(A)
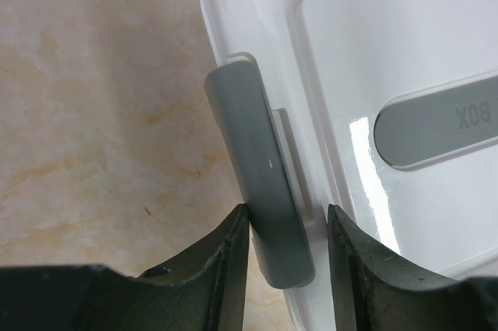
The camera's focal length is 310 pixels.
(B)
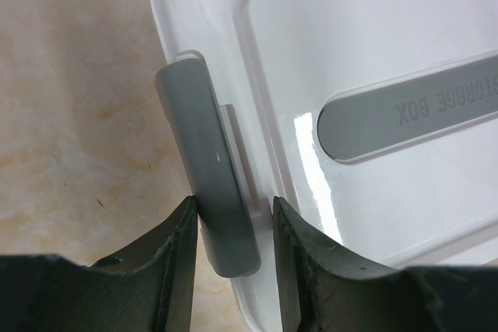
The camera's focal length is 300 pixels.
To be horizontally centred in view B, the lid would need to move left.
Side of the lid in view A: right.
